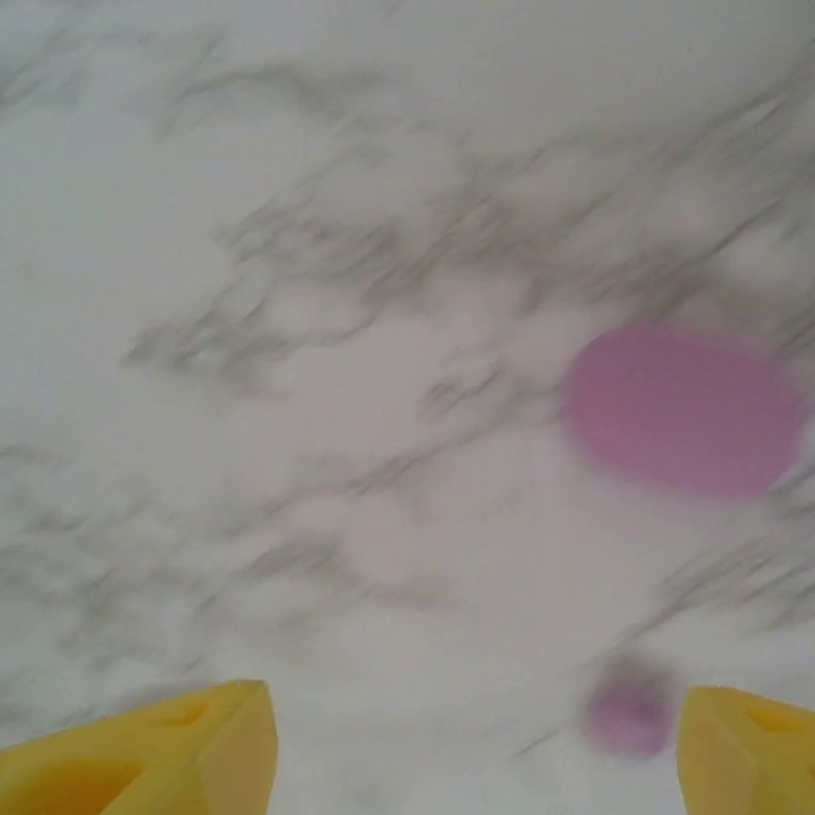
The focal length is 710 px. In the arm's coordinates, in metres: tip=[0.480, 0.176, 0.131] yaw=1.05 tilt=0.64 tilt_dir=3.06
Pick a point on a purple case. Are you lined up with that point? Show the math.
Purple case: pixel (684, 410)
Where the gripper would land if lowered straight down: (604, 607)
Gap right in the image: about 0.025 m
Gap up in the image: about 0.051 m
Image right, in the arm's axes = (cos(yaw), sin(yaw)) = (cos(1.05), sin(1.05)) = (0.498, 0.867)
Image up, in the arm's axes = (-sin(yaw), cos(yaw)) = (-0.867, 0.498)
Move = gap right * image right + gap up * image up = 0.025 * (0.498, 0.867) + 0.051 * (-0.867, 0.498) = (-0.032, 0.047) m
Target = tip + move = (0.480, 0.176) + (-0.032, 0.047) = (0.448, 0.223) m
Length of the move = sqrt((-0.032)^2 + 0.047^2) = 0.057 m
Lined up (within 0.02 m)? 0.057 >= 0.02, so no
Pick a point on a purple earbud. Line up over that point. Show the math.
Purple earbud: pixel (630, 715)
Where the gripper would land if lowered straight down: (604, 607)
Gap right in the image: about 0.007 m
Gap up in the image: about -0.027 m
Image right, in the arm's axes = (cos(yaw), sin(yaw)) = (cos(1.05), sin(1.05)) = (0.498, 0.867)
Image up, in the arm's axes = (-sin(yaw), cos(yaw)) = (-0.867, 0.498)
Move = gap right * image right + gap up * image up = 0.007 * (0.498, 0.867) + (-0.027) * (-0.867, 0.498) = (0.027, -0.007) m
Target = tip + move = (0.480, 0.176) + (0.027, -0.007) = (0.507, 0.169) m
Length of the move = sqrt(0.027^2 + (-0.007)^2) = 0.028 m
Already lined up (within 0.02 m)? 0.028 >= 0.02, so no
